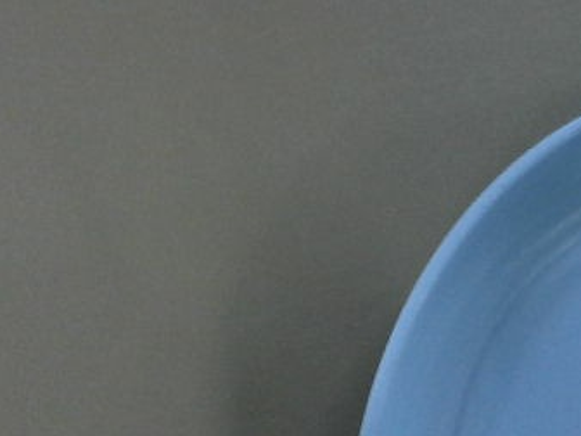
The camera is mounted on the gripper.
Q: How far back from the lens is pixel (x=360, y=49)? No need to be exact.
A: 20 centimeters
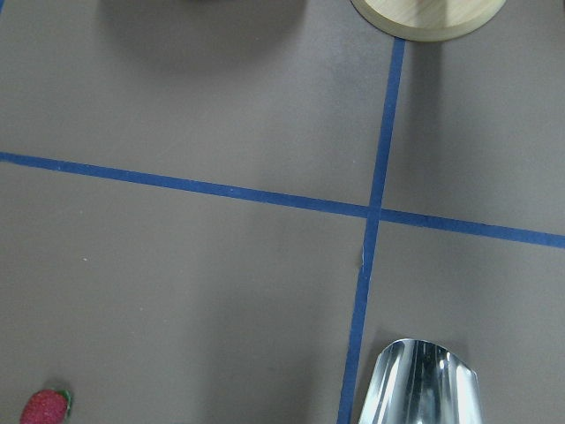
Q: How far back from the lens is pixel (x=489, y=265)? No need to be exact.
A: 33 centimeters
